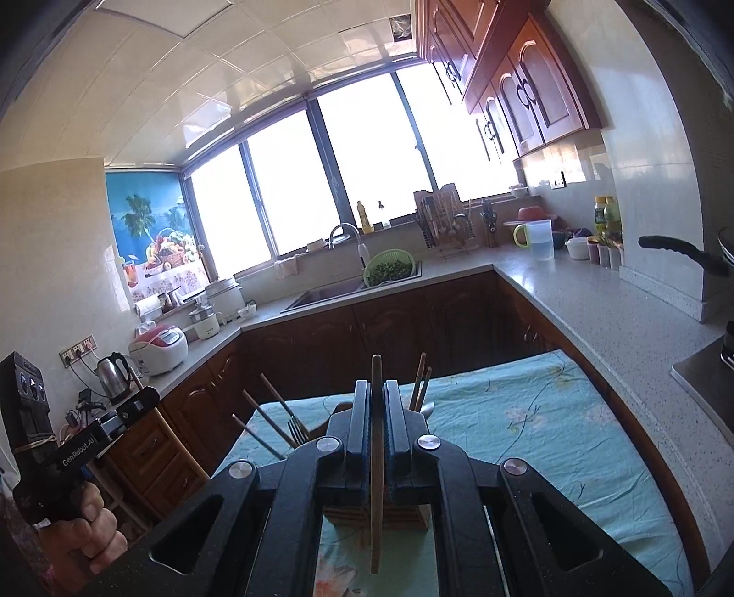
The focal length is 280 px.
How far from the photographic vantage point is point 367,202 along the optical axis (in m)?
2.124

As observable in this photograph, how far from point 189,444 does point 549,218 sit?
2.108m

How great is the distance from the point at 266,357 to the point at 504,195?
183.9 centimetres

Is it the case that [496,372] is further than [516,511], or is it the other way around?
[496,372]

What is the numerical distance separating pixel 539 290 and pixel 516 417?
0.463 metres

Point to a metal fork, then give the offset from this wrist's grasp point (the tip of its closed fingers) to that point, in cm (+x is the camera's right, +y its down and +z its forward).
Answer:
(297, 430), offset (-9.4, 10.5, 19.0)

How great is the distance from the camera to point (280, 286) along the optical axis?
6.836 ft

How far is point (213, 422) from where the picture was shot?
1128mm

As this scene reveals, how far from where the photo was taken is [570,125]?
1.692 ft

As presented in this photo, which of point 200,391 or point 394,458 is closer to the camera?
point 394,458

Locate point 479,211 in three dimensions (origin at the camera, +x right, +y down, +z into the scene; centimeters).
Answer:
(61.2, -59.4, 147.3)

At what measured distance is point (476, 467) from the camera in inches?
2.53

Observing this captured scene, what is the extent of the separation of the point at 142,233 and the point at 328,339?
5.193ft

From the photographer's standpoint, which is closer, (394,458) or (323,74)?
(394,458)

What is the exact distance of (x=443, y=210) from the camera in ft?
4.852

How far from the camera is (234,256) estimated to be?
229.4cm

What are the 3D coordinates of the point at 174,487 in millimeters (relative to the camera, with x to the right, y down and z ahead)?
(-807, 700, 773)

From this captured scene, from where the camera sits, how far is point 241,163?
6.594 ft
